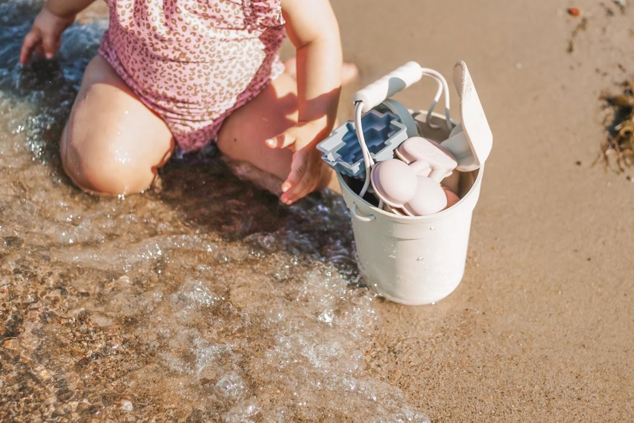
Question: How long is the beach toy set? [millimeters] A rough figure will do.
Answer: About 243 mm

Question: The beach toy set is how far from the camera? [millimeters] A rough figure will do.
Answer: About 901 mm

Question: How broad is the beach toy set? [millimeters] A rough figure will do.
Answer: About 143 mm

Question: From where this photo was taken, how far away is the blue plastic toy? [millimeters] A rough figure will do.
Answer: About 976 mm

